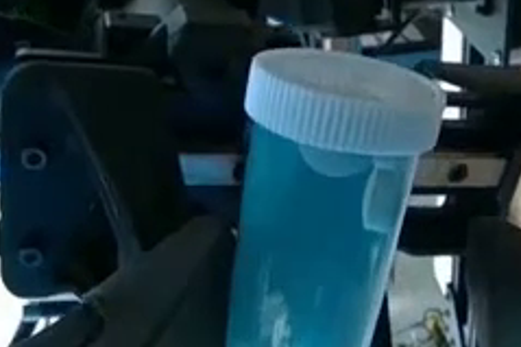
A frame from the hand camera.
Measured along its longest side, the white ribbed cap seen at x=343, y=101 is about 1.0 inches.
